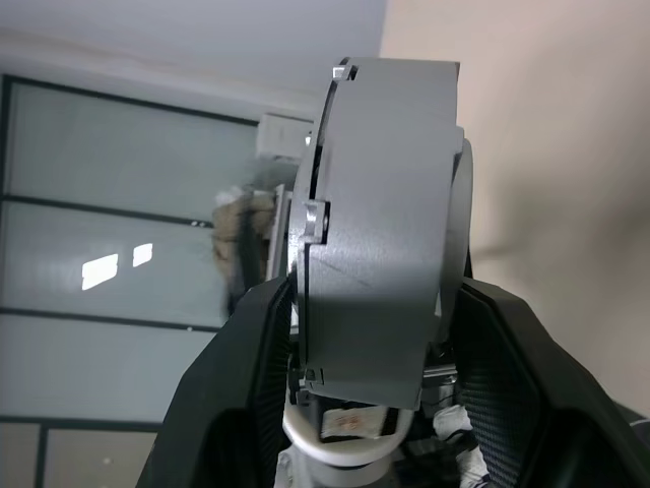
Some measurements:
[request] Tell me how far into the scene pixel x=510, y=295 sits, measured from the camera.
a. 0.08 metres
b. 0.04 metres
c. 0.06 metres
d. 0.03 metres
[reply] a. 0.08 metres
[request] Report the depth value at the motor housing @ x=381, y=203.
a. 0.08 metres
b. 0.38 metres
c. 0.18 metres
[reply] a. 0.08 metres
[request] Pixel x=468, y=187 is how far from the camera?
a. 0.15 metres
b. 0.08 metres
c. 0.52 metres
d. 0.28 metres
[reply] b. 0.08 metres
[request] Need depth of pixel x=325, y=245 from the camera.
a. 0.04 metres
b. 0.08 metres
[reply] b. 0.08 metres
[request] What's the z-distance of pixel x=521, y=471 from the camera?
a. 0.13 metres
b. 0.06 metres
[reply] b. 0.06 metres
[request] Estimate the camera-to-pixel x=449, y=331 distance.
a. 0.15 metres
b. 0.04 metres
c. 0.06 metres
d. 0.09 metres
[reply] d. 0.09 metres
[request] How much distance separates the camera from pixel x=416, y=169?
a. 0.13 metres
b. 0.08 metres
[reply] b. 0.08 metres
